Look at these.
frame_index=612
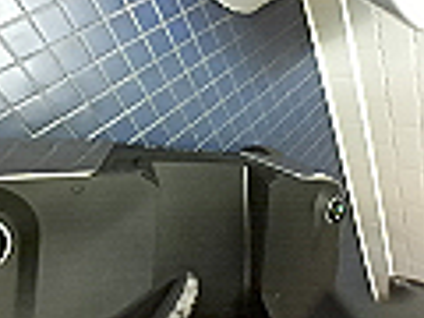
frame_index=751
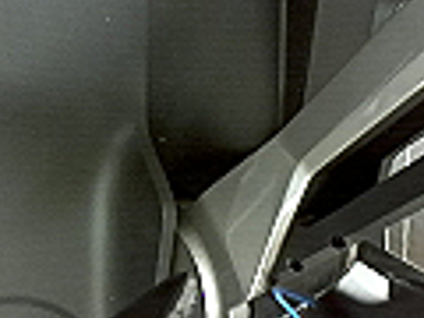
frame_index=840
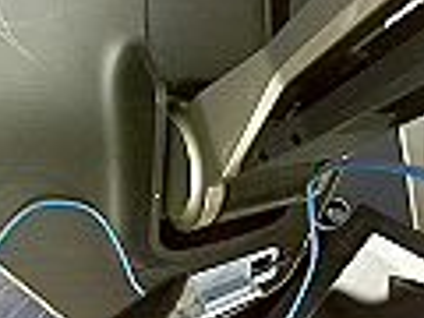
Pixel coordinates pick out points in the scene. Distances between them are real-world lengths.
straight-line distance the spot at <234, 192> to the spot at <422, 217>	1.734 m
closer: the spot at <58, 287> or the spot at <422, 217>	the spot at <58, 287>
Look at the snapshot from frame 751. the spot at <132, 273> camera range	0.236 m
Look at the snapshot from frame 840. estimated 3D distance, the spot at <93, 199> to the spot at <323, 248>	0.839 m
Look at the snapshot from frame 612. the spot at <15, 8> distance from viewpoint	0.503 m
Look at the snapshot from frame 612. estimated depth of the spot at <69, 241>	0.311 m
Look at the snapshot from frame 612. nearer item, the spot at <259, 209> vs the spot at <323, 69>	the spot at <259, 209>
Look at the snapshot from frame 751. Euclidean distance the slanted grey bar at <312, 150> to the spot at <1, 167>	0.176 m
